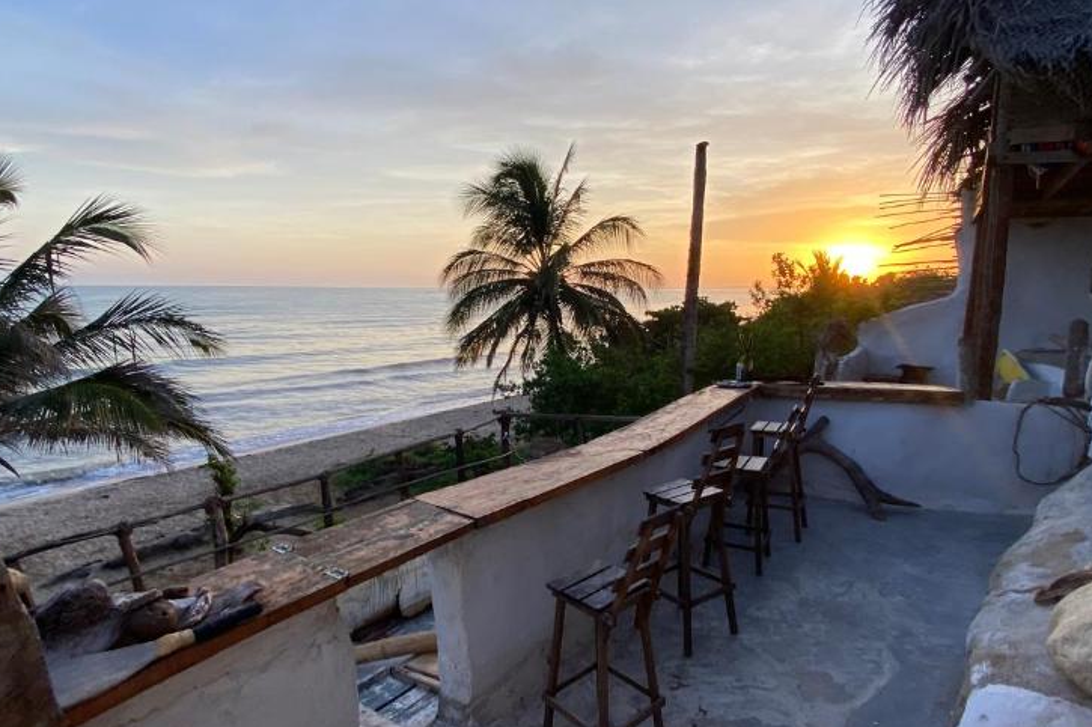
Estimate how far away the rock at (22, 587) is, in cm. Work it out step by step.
Edge pixels: (11, 566), (32, 614)
Real span ≈ 13.6 cm
Apparent span = √((32 − 11)² + (614 − 566)²) = 52 px
Focal length ≈ 680 px
Depth = focal length × real span ÷ apparent span = 680 × 13.6 ÷ 52 = 177.8 cm
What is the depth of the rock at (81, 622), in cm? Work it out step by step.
Edge pixels: (34, 613), (118, 613)
Real span ≈ 24.5 cm
Apparent span = 118 − 34 = 84 px
Depth = focal length × real span ÷ apparent span = 680 × 24.5 ÷ 84 = 198.3 cm
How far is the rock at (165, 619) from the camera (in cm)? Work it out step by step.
Edge pixels: (119, 622), (208, 612)
Real span ≈ 26.2 cm
Apparent span = √((208 − 119)² + (622 − 612)²) = 90 px
Depth = focal length × real span ÷ apparent span = 680 × 26.2 ÷ 90 = 198.0 cm
